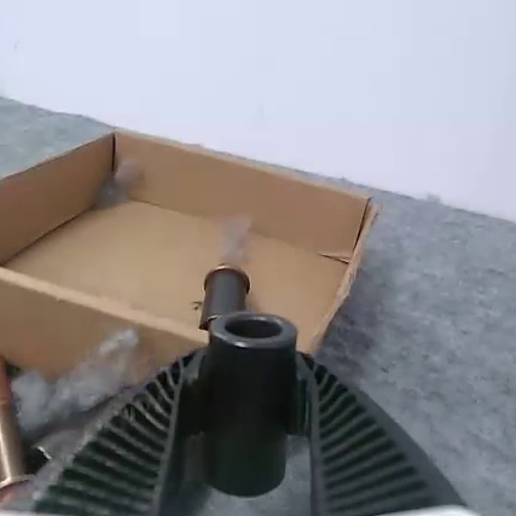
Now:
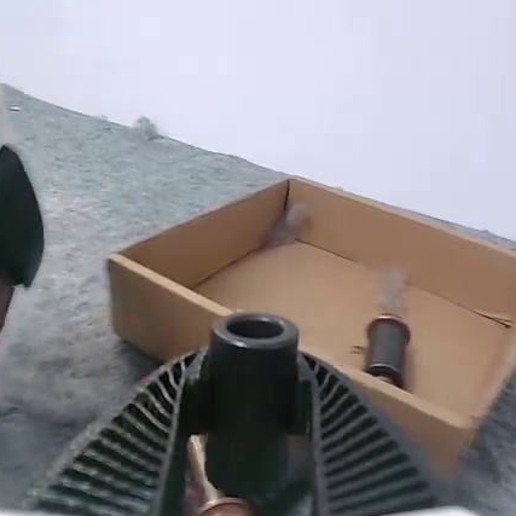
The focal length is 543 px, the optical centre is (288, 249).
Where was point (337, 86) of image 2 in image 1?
[184, 34]
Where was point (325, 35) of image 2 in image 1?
out of view
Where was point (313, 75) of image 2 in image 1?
[157, 23]
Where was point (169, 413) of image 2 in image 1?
on the gripper
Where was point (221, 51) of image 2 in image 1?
out of view
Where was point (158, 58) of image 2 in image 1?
out of view
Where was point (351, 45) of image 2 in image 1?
out of view
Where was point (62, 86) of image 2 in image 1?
out of view
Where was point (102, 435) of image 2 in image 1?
on the gripper
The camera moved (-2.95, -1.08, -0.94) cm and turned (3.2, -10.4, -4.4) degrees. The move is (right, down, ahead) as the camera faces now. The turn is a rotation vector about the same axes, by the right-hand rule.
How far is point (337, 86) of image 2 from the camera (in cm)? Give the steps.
Same point in image 1: (184, 34)
Lens distortion: small
Corrected for the turn = (184, 34) rotated by (-3.2, 10.4, 4.4) degrees = (300, 68)
Parallax in x = 300 - 337 = -37 px
Pixels from centre = 300 - 288 = 12 px
Depth = (focal length * move right - pixels from centre * move ahead) / parallax = (543 * (-2.95) - 12 * (-0.94)) / (-37) = (-1601.85 - (-11.28)) / (-37) = -1590.57 / (-37) = 43.0 cm
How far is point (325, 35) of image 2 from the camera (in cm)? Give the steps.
Same point in image 1: out of view, so can't triangulate
Estimated depth ≈ 42.3 cm
